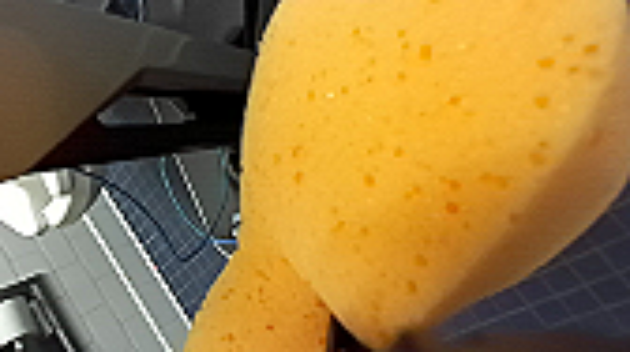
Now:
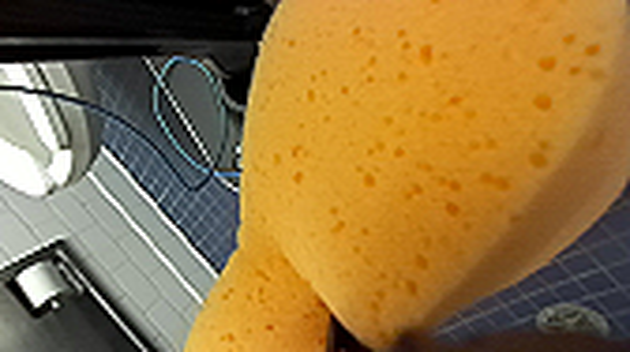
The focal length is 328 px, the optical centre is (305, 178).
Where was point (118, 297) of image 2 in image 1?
[85, 342]
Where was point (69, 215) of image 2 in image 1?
[52, 250]
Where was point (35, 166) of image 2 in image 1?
[31, 205]
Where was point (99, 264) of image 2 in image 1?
[73, 305]
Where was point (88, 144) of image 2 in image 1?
[88, 189]
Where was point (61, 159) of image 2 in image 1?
[59, 203]
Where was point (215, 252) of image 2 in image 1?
[194, 303]
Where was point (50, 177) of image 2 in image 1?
[45, 219]
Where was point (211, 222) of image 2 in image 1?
[196, 273]
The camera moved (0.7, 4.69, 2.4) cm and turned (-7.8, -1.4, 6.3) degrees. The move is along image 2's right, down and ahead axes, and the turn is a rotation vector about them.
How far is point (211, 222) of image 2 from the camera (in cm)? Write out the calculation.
Match in image 1: (196, 273)
Lens distortion: small
Corrected for the turn = (196, 273) rotated by (7.8, 1.4, -6.3) degrees = (216, 236)
Disparity in y = 236 - 222 = 14 px
Pixels from centre = 236 - 178 = 58 px
Depth = (focal length * move down - pixels from centre * move ahead) / disparity = (328 * 4.69 - 58 * 2.4) / 14 = (1538.32 - 139.2) / 14 = 1399.12 / 14 = 99.9 cm
